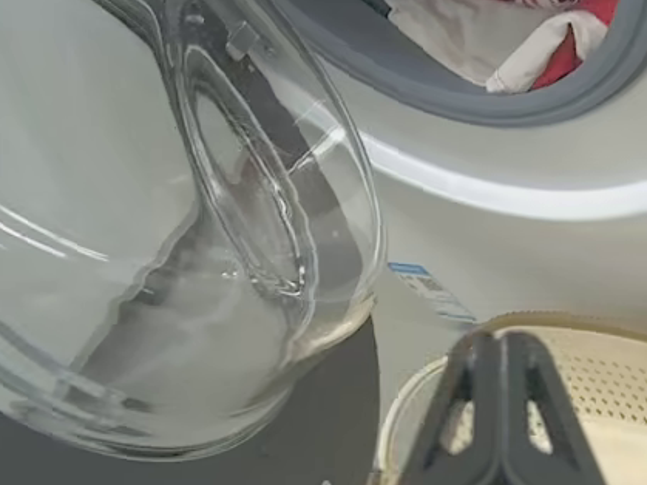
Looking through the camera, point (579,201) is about 528 millimeters away.
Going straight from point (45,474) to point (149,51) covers 180 millimeters.
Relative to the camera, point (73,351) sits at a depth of 302 millimeters.
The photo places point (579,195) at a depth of 529 millimeters.
